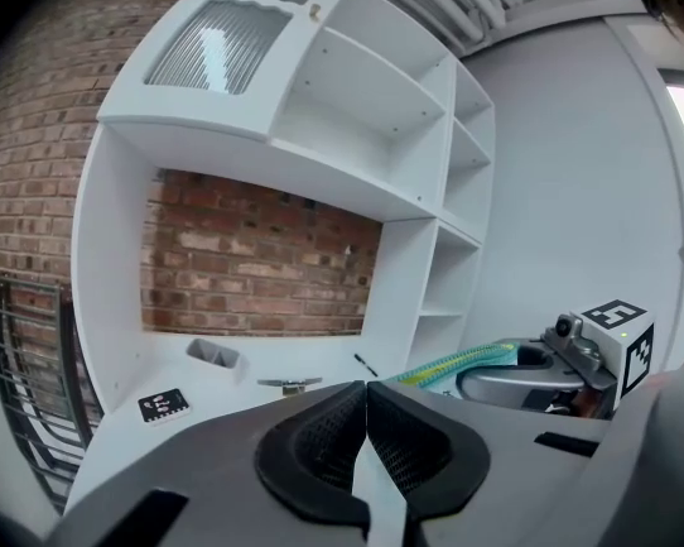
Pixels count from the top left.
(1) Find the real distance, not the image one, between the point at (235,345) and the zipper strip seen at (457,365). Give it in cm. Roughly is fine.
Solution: 56 cm.
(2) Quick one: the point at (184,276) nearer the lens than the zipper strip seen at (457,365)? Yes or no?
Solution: No.
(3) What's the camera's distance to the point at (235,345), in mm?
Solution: 495 mm.
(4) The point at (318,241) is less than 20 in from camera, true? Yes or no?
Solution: No.
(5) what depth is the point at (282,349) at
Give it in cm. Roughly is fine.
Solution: 56 cm.
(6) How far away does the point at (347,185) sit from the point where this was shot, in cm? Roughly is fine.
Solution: 39 cm.
